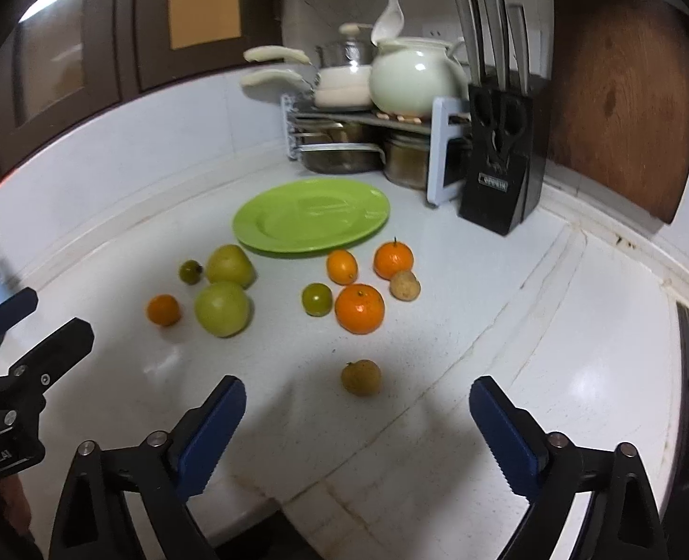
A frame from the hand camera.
Next, the distance between the point at <280, 535> and the point at <396, 369>. Report lengths in centimetres. No need to be exact. Reply in plain English.
Answer:
~15 cm
Camera distance of the point at <280, 535>, in centimetres? No need to be exact. Reply in plain English.
Answer:
Looks like 13 cm.
What depth does the camera see the point at <396, 369> at, in centimetres? No need to be exact. Reply in plain English.
Answer:
It's about 22 cm away.
What's the range from the camera to the point at <426, 61>, in centimetres? No need to be exact. Reply in plain English.
Answer:
Roughly 31 cm.
Say the depth of the point at <601, 246>. Report lengths in centimetres. No need to be exact. Reply in plain English.
Answer:
Roughly 34 cm from the viewpoint.
Does the camera see the point at <398, 500> at a greater distance than the point at <328, 328>?
Answer:
Nope
